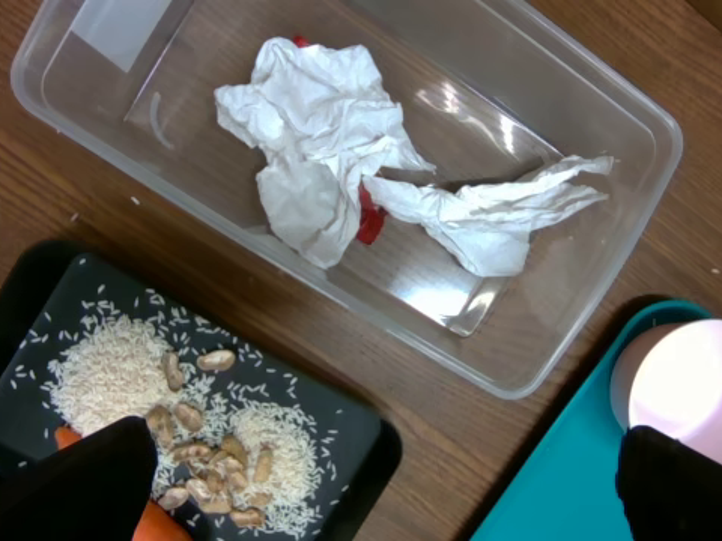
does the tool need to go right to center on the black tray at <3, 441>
no
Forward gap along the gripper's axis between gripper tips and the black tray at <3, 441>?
Around 17.4 centimetres forward.
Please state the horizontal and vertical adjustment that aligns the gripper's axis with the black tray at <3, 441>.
It's 26.4 centimetres left and 17.7 centimetres down.
